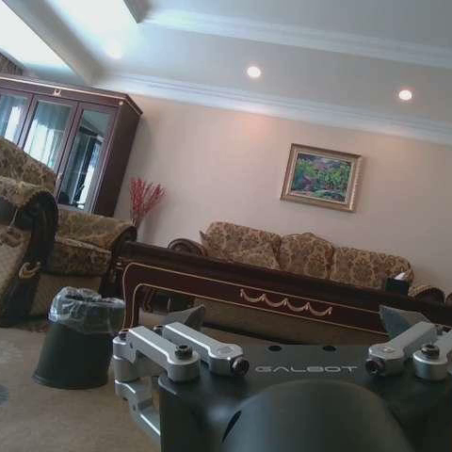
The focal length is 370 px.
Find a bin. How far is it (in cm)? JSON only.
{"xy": [77, 333], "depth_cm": 114.8}
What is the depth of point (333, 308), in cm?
179.8
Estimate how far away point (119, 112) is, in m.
3.864
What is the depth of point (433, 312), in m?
1.733
